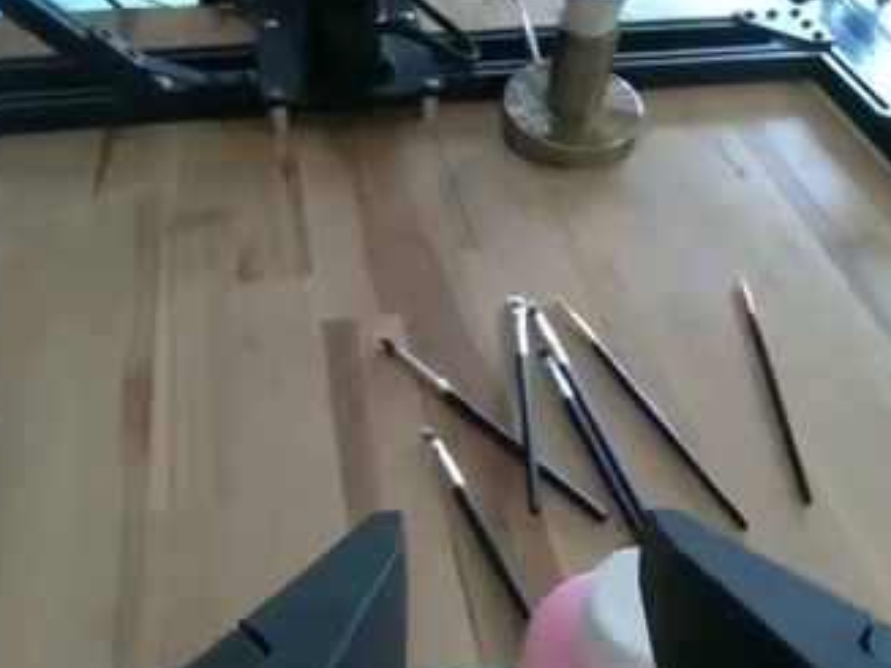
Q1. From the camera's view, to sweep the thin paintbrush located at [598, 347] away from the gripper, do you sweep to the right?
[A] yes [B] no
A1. [A]

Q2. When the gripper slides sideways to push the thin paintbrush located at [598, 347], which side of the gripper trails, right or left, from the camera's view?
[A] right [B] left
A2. [B]

